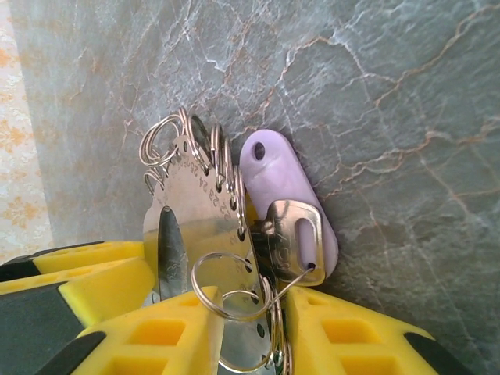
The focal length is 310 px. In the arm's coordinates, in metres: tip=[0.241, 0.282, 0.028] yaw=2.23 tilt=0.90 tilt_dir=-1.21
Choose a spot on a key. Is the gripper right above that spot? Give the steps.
Key: at (287, 228)
Spot straight below the gripper: (258, 297)
Gap right in the picture ≈ 0.006 m
Gap up in the picture ≈ 0.024 m
Picture right, in the arm's axes = (cos(yaw), sin(yaw)) = (cos(2.23), sin(2.23)) = (-0.612, 0.790)
Picture up, in the arm's axes = (-sin(yaw), cos(yaw)) = (-0.790, -0.612)
Move = gap right × picture right + gap up × picture up = 0.006 × (-0.612, 0.790) + 0.024 × (-0.790, -0.612) = (-0.023, -0.010) m
Target = tip + move = (0.241, 0.282) + (-0.023, -0.010) = (0.218, 0.272) m
Distance to move = √((-0.023)² + (-0.010)²) = 0.025 m
Lined up (within 0.02 m)? 0.025 ≥ 0.02, so no
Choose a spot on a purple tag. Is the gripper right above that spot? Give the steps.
Purple tag: at (273, 168)
Spot straight below the gripper: (258, 297)
Gap right in the picture ≈ -0.003 m
Gap up in the picture ≈ 0.040 m
Picture right, in the arm's axes = (cos(yaw), sin(yaw)) = (cos(2.23), sin(2.23)) = (-0.612, 0.790)
Picture up, in the arm's axes = (-sin(yaw), cos(yaw)) = (-0.790, -0.612)
Move = gap right × picture right + gap up × picture up = -0.003 × (-0.612, 0.790) + 0.040 × (-0.790, -0.612) = (-0.030, -0.027) m
Target = tip + move = (0.241, 0.282) + (-0.030, -0.027) = (0.211, 0.255) m
Distance to move = √((-0.030)² + (-0.027)²) = 0.040 m
Lined up (within 0.02 m)? 0.040 ≥ 0.02, so no
